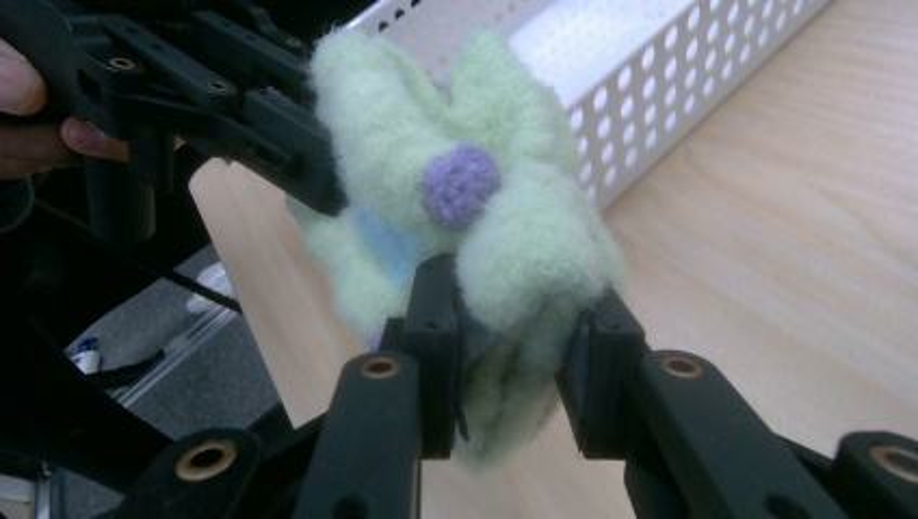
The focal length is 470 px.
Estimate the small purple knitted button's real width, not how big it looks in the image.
About 1.5 cm.
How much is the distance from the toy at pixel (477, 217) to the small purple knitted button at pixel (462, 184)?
About 0.6 cm.
